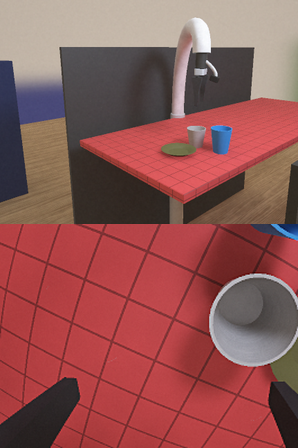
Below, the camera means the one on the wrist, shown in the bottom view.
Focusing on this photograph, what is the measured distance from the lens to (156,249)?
0.841ft

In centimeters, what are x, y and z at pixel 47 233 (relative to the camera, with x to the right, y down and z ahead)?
(-12.7, -12.2, 27.2)

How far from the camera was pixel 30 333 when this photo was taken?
1.049ft

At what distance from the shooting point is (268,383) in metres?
0.283

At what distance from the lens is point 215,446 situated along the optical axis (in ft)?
1.078

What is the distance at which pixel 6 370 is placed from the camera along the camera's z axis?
0.352 meters

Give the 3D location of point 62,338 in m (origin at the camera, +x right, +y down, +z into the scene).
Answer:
(-0.113, 0.003, 0.312)

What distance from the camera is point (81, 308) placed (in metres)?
0.294

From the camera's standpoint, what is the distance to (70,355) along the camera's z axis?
318 mm

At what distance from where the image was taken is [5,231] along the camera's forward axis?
28.0 cm

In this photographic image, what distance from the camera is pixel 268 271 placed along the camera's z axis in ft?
0.791
